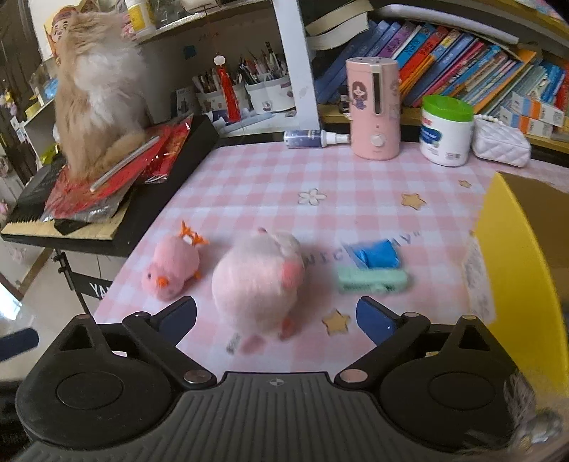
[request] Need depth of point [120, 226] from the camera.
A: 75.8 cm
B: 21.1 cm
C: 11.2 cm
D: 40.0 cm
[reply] D
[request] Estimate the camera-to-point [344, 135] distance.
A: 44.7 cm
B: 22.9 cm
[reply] A
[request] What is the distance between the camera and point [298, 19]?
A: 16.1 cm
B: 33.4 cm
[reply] B
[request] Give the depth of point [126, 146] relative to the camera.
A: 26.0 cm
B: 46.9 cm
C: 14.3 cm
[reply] B
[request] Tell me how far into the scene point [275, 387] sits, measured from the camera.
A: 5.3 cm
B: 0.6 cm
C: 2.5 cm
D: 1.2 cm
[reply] A
